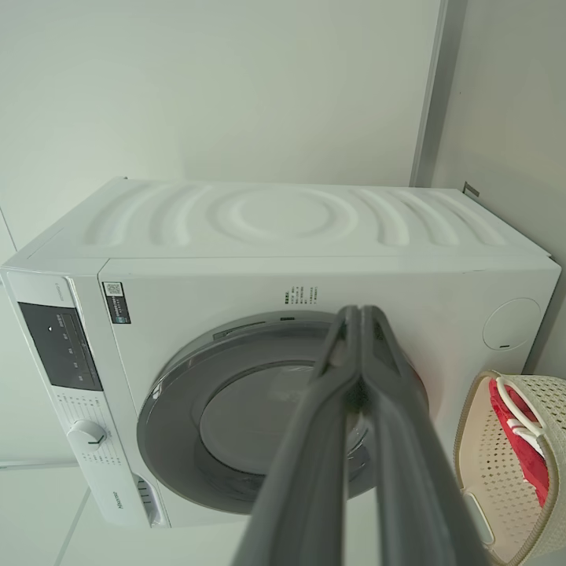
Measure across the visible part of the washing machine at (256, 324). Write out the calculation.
Actual size ≈ 73.8 cm
Edges: (47, 392), (525, 237)
Size in the image = sqrt((525 - 47)^2 + (392 - 237)^2) = 503 px
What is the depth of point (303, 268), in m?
0.499
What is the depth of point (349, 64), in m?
0.885
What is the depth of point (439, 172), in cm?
105.9
